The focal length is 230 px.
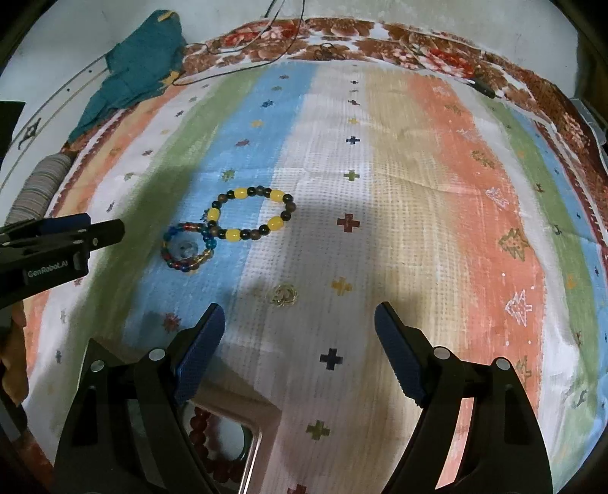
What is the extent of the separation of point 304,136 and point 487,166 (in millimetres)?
254

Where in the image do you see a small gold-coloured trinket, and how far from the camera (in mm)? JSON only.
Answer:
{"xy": [284, 295], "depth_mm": 182}

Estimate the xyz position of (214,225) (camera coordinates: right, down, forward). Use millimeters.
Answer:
(-88, -23, 220)

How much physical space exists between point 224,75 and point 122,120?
319 mm

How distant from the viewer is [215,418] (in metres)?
0.134

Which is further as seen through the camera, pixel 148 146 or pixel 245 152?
pixel 148 146

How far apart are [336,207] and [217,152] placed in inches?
7.31

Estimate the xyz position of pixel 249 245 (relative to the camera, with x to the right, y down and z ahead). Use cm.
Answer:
(-4.9, -0.3, 20.6)

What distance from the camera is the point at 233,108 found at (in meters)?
0.336

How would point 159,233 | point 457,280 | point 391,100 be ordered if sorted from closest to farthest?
point 457,280
point 159,233
point 391,100

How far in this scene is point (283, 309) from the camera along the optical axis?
0.176 m

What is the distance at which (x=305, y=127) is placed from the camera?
0.283m

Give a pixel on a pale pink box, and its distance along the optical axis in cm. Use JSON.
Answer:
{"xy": [243, 418], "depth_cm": 9.1}

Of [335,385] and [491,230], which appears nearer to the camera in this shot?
[335,385]

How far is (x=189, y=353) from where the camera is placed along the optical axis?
0.071 metres

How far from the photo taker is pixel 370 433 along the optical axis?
0.121 m

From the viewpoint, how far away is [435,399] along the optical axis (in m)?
0.049

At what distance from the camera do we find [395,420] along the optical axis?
0.124 m

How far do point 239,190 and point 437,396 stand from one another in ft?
0.776
